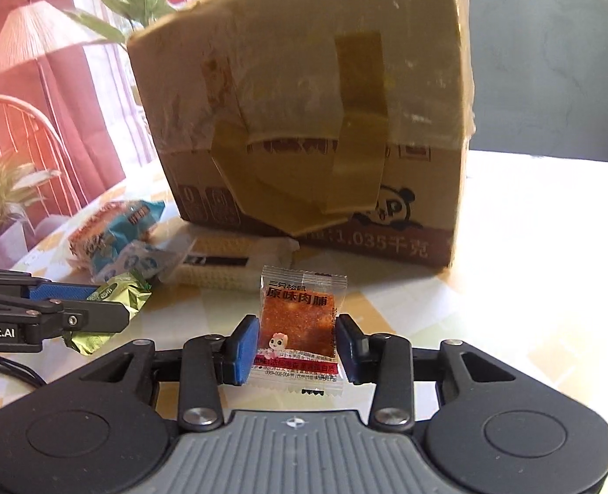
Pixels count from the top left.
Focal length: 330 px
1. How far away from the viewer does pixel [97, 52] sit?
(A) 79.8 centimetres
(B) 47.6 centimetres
B
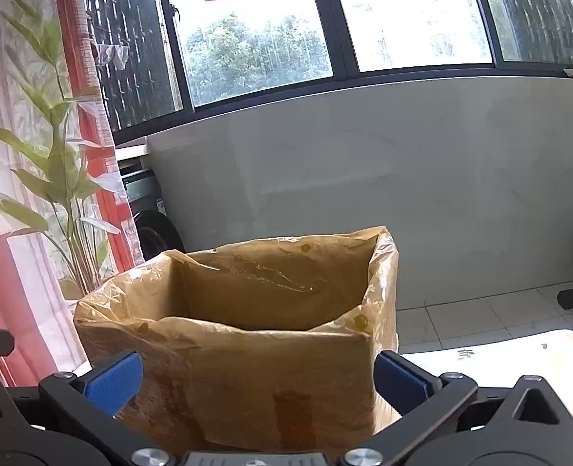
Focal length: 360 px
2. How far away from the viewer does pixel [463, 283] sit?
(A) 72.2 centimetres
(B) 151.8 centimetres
B
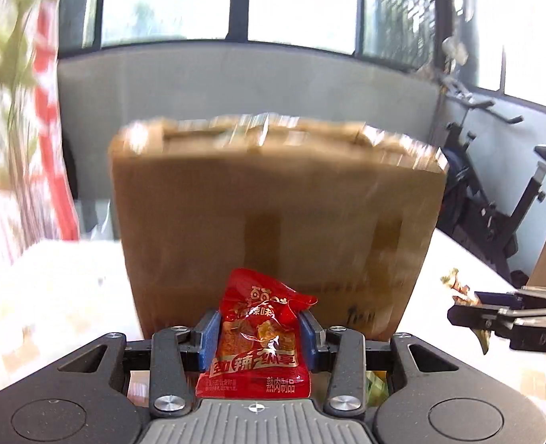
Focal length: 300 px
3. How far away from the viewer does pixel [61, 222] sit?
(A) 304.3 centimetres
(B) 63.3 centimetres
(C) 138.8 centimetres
B
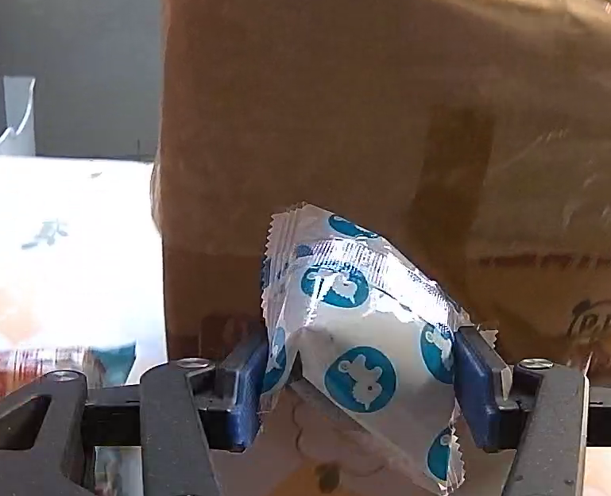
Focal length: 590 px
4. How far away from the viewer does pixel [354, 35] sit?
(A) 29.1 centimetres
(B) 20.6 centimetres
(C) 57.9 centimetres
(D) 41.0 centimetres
B
